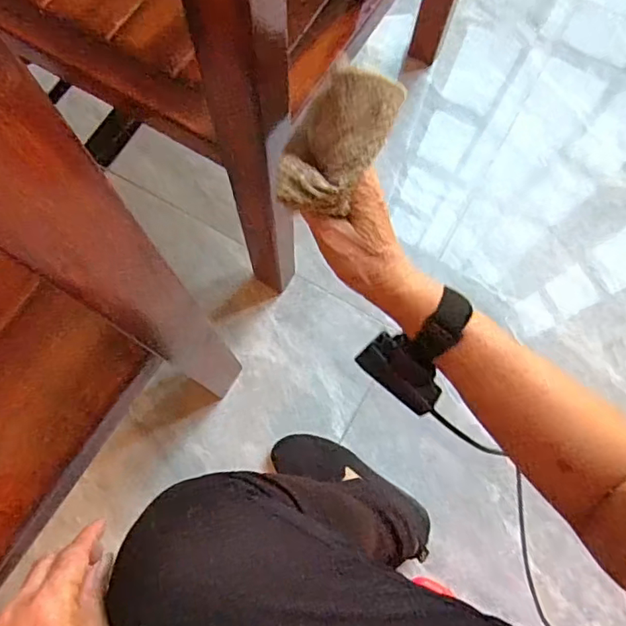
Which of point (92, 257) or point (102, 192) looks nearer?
point (102, 192)

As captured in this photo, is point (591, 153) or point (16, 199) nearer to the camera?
point (16, 199)

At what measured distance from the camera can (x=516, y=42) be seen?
42.41 inches

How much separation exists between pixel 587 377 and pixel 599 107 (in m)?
0.533

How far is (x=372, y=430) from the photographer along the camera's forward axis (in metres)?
0.847

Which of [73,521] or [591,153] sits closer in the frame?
[73,521]

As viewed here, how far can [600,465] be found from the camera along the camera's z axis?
370 mm

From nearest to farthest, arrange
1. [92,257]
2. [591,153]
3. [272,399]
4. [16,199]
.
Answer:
1. [16,199]
2. [92,257]
3. [272,399]
4. [591,153]

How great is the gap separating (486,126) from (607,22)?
0.342 metres

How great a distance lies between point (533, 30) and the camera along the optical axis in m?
1.085

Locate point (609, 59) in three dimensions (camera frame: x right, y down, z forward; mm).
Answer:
(589, -504, 1049)

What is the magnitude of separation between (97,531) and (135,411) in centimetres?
45.4

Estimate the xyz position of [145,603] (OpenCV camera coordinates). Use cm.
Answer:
(-11.5, 19.8, 37.4)

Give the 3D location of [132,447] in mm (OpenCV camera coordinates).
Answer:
(-280, 206, 829)

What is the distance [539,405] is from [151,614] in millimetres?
304

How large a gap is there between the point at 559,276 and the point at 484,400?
1.983 feet

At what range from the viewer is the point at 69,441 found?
0.451 m

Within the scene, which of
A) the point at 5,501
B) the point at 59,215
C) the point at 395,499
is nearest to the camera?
the point at 59,215

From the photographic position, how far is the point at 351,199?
1.261 ft

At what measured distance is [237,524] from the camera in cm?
40.6

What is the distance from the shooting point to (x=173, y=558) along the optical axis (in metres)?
0.390

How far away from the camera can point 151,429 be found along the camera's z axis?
2.742 feet

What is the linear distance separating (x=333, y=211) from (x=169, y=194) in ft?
2.164
